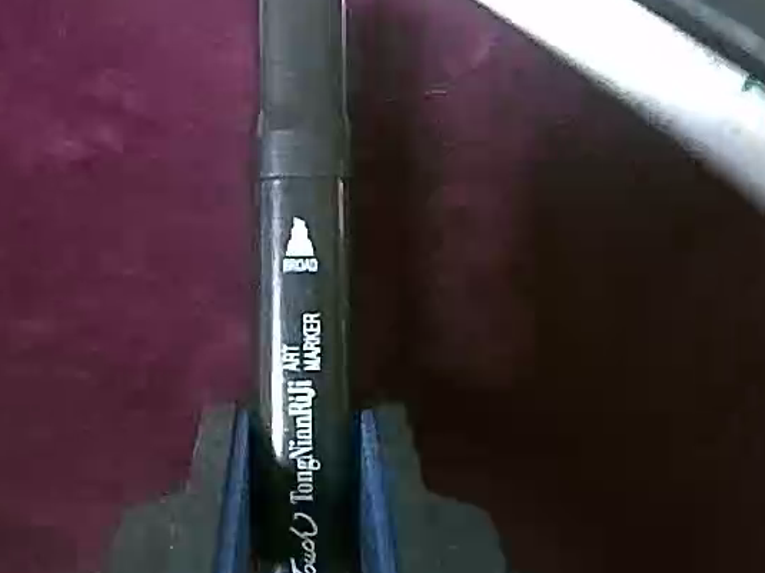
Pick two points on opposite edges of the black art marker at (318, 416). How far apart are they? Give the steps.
Actual size ≈ 1.2 cm
Edge pixels: (258, 418), (351, 415)
Apparent size = √((351 - 258)² + (418 - 415)²) = 93 px
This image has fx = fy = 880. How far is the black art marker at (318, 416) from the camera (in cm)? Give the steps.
Distance = focal length · actual size / apparent size = 880 · 1.2 / 93 = 11.4 cm
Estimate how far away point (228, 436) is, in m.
0.11
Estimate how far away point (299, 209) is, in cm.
11.9
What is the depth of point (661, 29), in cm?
13.5
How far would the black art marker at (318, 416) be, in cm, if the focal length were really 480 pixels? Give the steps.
Distance = focal length · actual size / apparent size = 480 · 1.2 / 93 = 6.2 cm
